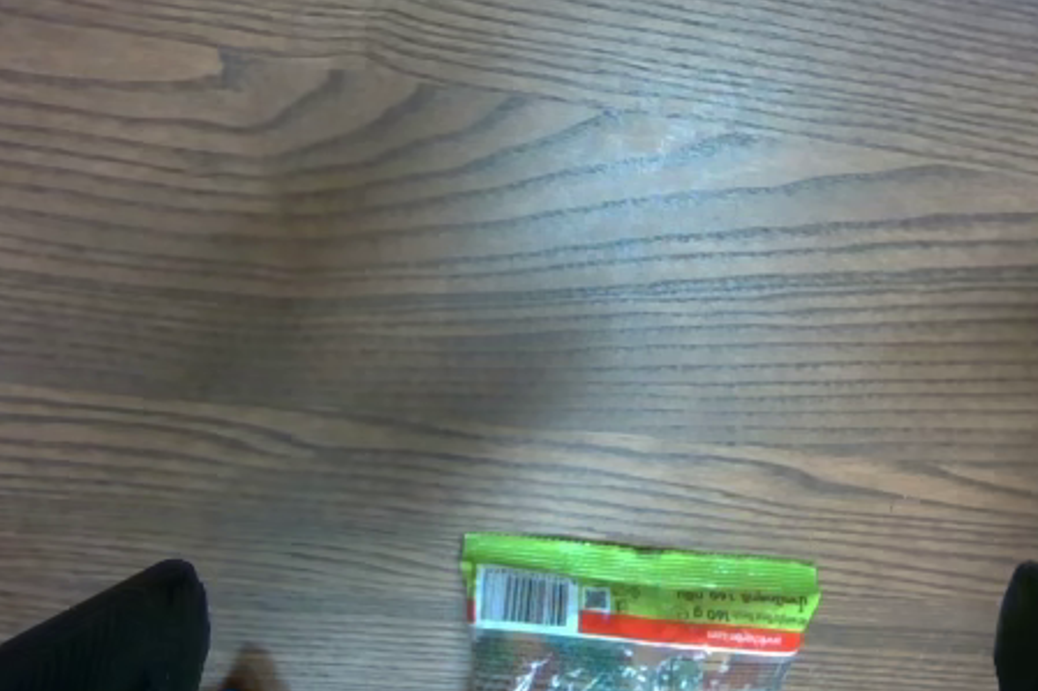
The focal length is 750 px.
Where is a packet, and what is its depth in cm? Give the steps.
Pixel: (636, 639)
Opposite edges: (472, 643), (798, 643)
Span in pixels = 798 − 472 = 326 px
Real span ≈ 13.5 cm
Depth = focal length × real span ÷ span in pixels = 750 × 13.5 ÷ 326 = 31.1 cm
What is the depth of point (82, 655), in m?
0.072
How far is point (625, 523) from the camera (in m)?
0.295
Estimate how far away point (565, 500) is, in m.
0.290
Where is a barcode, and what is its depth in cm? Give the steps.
Pixel: (523, 599)
Opposite edges: (478, 596), (575, 603)
Span in pixels = √((575 − 478)² + (603 − 596)²) = 97 px
Real span ≈ 3.8 cm
Depth = focal length × real span ÷ span in pixels = 750 × 3.8 ÷ 97 = 29.4 cm
